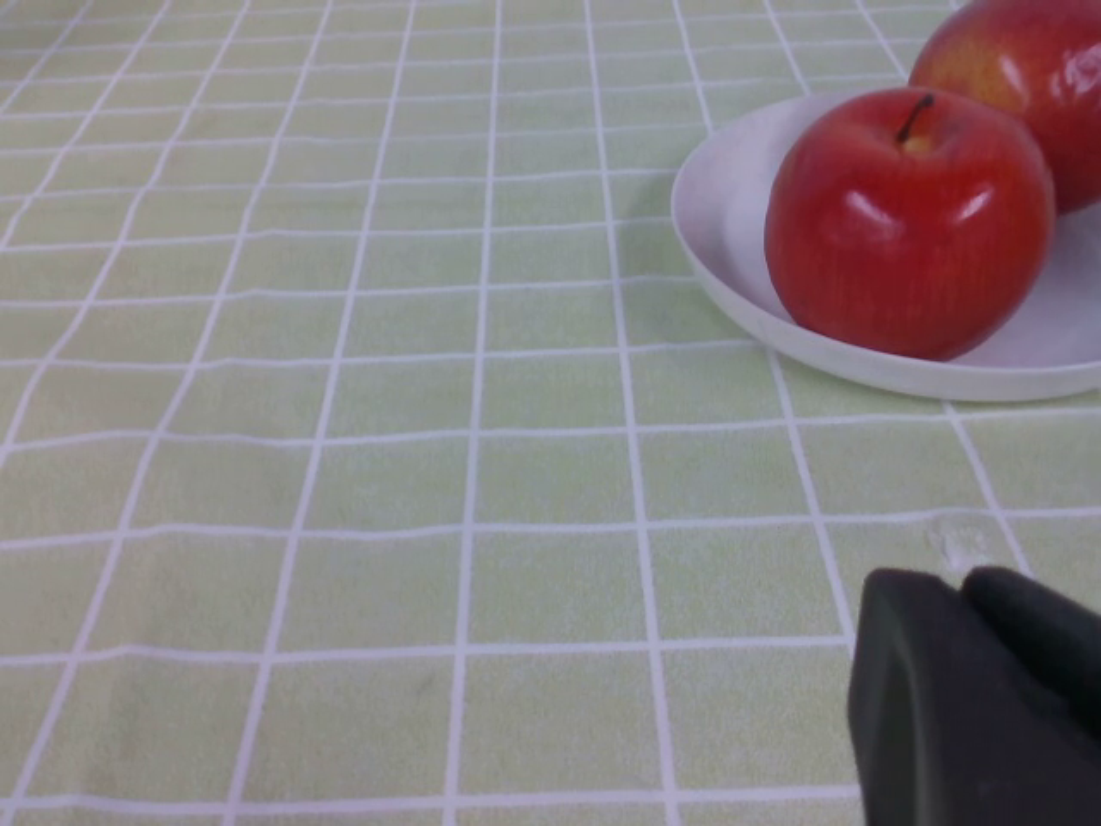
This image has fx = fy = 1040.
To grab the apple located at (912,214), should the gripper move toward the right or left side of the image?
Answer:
right
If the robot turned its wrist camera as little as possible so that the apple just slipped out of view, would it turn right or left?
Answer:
left
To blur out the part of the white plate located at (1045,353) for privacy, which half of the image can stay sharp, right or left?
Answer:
left
